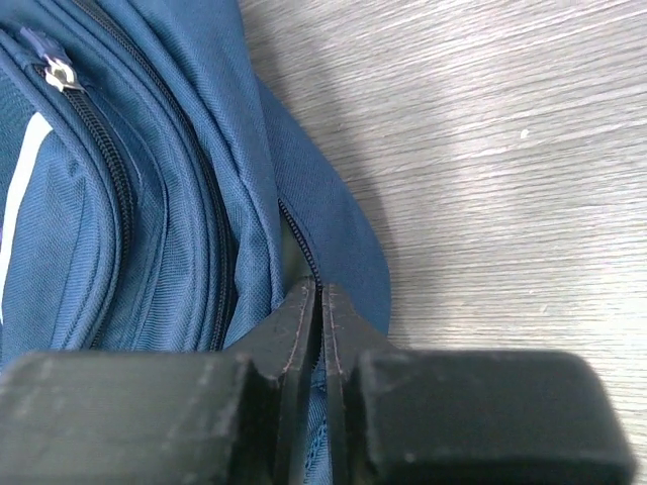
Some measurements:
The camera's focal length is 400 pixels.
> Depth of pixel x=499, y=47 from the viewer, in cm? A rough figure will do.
18cm
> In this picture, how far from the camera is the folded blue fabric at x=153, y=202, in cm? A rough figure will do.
14cm
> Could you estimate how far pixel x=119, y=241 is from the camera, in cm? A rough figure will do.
14cm
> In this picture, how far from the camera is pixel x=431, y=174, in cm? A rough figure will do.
20cm
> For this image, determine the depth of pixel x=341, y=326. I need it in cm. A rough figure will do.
10cm
